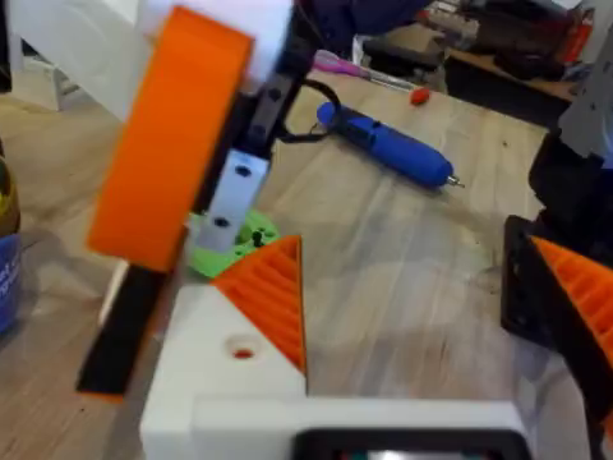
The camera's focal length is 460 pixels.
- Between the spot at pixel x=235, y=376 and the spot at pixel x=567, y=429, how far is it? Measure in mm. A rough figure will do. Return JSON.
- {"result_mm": 341}
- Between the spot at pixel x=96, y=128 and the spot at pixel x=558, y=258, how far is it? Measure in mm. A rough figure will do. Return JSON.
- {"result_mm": 517}
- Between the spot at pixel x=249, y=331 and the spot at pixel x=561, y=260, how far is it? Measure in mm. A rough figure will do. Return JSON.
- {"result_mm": 105}
